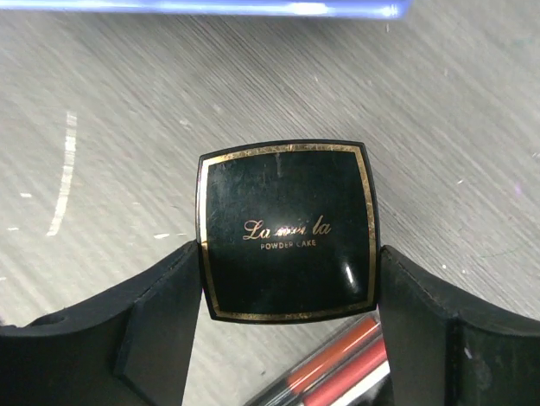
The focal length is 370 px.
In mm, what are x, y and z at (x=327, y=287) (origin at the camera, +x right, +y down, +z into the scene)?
(21, 30, 131)

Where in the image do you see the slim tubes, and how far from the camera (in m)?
(340,357), 0.214 m

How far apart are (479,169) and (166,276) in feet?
0.631

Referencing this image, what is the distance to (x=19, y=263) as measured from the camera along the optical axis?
0.251m

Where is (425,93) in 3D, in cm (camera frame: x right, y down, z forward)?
(9.4, -6.6, 21.9)

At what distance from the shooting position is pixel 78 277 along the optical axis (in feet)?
0.805

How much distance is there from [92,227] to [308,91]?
0.160 meters

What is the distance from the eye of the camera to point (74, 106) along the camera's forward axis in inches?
9.74

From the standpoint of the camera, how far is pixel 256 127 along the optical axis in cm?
23.2

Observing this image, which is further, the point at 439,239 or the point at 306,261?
the point at 439,239

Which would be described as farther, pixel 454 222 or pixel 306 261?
pixel 454 222

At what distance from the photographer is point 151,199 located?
0.787 ft

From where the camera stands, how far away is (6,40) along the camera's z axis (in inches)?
10.02

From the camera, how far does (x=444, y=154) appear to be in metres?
0.217

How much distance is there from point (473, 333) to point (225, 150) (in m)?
0.103

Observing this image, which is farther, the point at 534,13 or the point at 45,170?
the point at 45,170

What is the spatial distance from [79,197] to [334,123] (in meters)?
0.168

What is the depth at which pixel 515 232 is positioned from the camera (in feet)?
0.691

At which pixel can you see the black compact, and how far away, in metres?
(287,229), 0.133 metres
